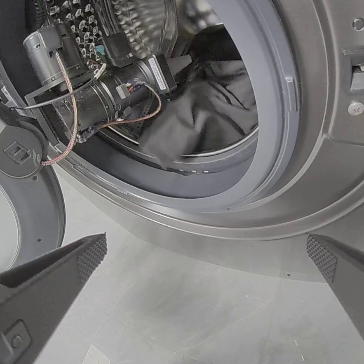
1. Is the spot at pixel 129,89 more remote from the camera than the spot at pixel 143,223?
No.
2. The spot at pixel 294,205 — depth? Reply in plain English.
The depth of the spot at pixel 294,205 is 7.0 inches.
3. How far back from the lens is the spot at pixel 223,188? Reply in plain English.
The distance from the camera to the spot at pixel 223,188 is 8.8 inches.
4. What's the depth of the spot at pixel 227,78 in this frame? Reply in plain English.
From the viewpoint of this photo, the spot at pixel 227,78 is 11.6 inches away.
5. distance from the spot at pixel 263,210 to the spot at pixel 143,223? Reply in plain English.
The estimated distance from the spot at pixel 143,223 to the spot at pixel 263,210 is 11.3 inches.
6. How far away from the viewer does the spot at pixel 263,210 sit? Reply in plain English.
The distance between the lens and the spot at pixel 263,210 is 8.2 inches.
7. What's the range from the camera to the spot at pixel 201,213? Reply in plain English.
As far as I can tell, the spot at pixel 201,213 is 11.4 inches from the camera.
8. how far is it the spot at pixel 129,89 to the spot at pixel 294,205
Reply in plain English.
Going straight from the spot at pixel 129,89 to the spot at pixel 294,205 covers 8.2 inches.
